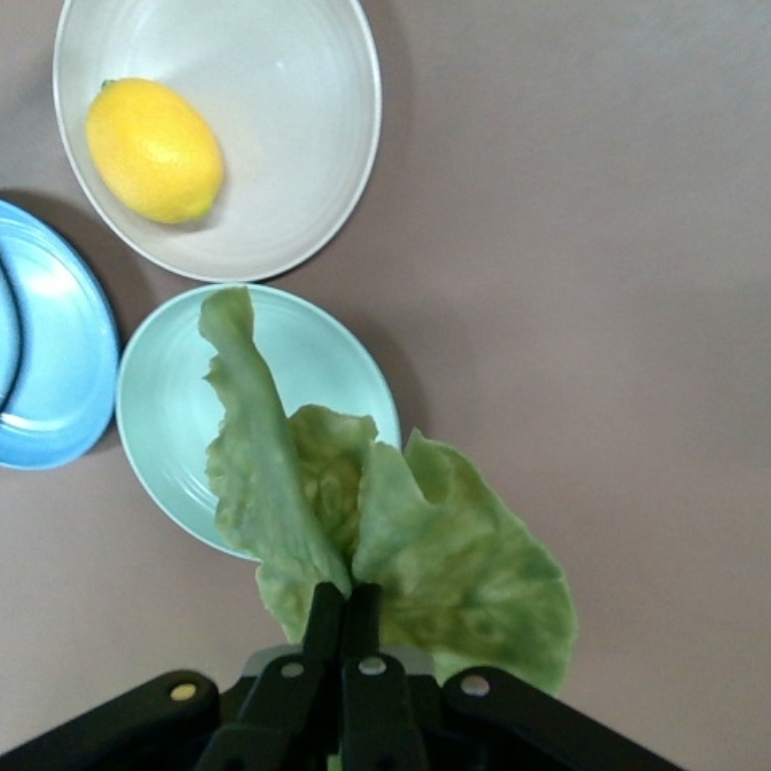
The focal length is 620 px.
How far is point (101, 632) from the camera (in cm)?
52.2
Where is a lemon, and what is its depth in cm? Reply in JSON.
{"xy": [155, 151], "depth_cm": 31.9}
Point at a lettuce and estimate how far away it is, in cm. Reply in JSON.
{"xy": [323, 501], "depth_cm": 16.0}
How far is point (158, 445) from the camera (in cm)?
42.1
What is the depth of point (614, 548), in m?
0.396
